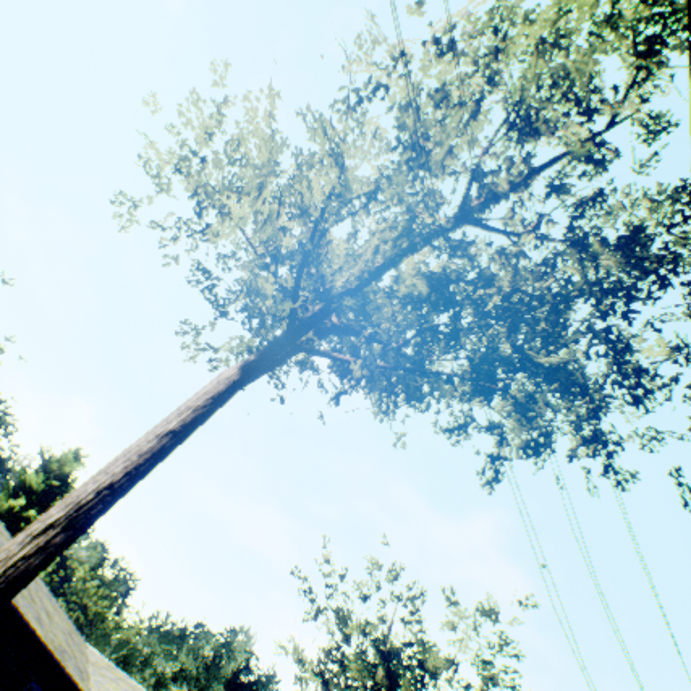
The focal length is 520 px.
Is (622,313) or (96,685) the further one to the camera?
(96,685)

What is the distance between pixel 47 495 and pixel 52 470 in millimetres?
3214

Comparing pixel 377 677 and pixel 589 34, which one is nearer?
pixel 589 34

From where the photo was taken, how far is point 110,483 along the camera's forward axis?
304 inches

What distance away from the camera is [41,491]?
60.3 metres

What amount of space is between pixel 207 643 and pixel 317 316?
75027 mm

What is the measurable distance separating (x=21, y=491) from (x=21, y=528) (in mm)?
4145

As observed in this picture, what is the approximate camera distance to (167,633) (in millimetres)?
70178

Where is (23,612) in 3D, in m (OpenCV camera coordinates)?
(-11.46, 9.39, 17.86)

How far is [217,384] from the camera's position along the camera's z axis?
9.68m

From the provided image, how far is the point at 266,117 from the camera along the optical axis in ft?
29.5

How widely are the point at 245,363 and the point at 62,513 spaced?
4218 mm

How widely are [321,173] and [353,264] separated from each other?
2.07 m

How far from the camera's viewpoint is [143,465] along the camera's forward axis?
815 centimetres

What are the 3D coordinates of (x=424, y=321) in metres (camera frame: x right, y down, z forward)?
(2.41, -0.83, 16.59)

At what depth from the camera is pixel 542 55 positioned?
9.77 meters

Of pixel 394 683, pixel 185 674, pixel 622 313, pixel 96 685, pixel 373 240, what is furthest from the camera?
pixel 185 674

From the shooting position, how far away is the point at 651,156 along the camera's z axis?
1350cm

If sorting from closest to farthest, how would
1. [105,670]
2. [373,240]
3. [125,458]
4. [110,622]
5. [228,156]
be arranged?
1. [125,458]
2. [373,240]
3. [228,156]
4. [105,670]
5. [110,622]

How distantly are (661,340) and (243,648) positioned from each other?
71877mm

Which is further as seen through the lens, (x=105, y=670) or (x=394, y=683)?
(x=394, y=683)

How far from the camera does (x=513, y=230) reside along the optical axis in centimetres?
1397

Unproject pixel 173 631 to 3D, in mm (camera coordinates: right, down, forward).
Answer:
(-24854, 40587, 74134)
